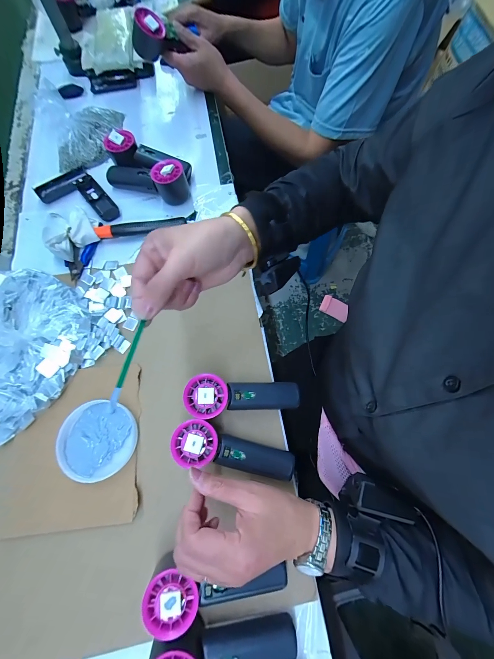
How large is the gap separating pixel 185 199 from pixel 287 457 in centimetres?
47.9

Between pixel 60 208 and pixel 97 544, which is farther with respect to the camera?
pixel 60 208

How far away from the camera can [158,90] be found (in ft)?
2.040

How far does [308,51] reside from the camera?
55.1cm

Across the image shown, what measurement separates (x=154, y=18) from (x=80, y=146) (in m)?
0.281

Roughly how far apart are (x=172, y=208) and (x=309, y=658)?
2.220ft

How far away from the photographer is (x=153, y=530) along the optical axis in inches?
15.16

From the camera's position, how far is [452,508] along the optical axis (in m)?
0.183

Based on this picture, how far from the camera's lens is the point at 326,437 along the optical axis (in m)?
0.414

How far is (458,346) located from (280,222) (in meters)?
0.201

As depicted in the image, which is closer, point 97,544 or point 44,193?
point 97,544

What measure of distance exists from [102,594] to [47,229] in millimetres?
546

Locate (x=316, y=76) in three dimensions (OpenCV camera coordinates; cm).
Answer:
(14.8, -53.6, 54.7)

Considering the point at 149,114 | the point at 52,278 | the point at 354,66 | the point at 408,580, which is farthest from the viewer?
the point at 149,114

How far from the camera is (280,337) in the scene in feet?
3.881

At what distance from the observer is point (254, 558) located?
8.51 inches

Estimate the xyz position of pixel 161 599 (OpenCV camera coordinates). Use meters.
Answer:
(-0.089, 0.280, 0.269)

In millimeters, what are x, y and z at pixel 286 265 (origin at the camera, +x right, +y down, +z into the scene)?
(50, -80, 323)

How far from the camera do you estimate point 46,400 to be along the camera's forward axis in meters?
0.366

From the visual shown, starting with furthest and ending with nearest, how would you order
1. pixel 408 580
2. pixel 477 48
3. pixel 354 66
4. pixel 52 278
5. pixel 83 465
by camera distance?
pixel 477 48 > pixel 354 66 > pixel 52 278 > pixel 83 465 > pixel 408 580

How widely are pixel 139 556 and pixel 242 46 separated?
3.874 feet

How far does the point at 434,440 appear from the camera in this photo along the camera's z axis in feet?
0.613

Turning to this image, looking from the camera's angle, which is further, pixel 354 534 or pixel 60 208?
pixel 60 208
